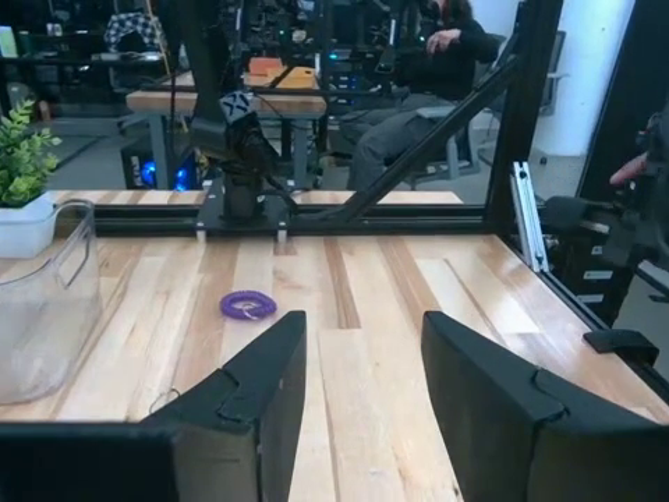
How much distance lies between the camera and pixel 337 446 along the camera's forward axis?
31.5 centimetres

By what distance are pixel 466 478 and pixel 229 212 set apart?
566mm

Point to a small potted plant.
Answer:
(3, 188)

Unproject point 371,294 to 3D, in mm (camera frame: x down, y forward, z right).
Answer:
(48, 498, 40)

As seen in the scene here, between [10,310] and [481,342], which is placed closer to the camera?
[481,342]

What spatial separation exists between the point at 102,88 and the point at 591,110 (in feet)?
12.780

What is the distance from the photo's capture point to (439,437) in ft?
1.070

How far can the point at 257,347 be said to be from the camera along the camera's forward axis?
0.271ft

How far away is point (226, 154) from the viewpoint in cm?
54.9

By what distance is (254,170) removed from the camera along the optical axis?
588mm

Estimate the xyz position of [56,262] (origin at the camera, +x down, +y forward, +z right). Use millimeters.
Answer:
(9, 335, -211)

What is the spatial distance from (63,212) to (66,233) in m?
0.028

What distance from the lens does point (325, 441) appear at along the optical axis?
31.8 centimetres

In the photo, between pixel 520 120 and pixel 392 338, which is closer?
pixel 392 338

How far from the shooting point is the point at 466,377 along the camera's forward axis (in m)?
0.081

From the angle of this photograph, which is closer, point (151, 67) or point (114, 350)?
point (114, 350)

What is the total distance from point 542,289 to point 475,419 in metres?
0.495

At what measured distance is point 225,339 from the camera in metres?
0.418
